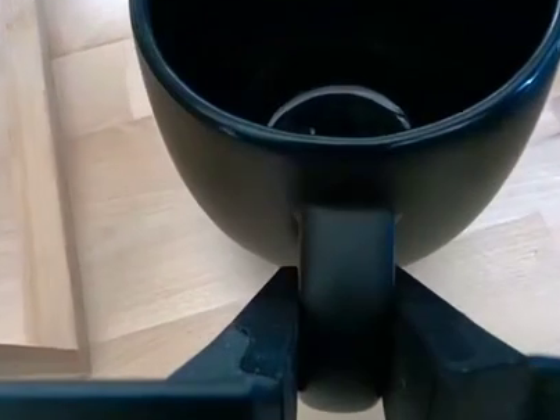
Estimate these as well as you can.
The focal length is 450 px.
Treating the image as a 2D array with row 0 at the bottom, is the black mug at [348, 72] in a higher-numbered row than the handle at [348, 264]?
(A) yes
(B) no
(A) yes
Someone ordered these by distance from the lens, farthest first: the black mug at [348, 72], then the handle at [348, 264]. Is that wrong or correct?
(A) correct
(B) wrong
(A) correct
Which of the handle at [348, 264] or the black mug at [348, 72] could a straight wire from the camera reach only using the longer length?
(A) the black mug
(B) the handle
(A) the black mug
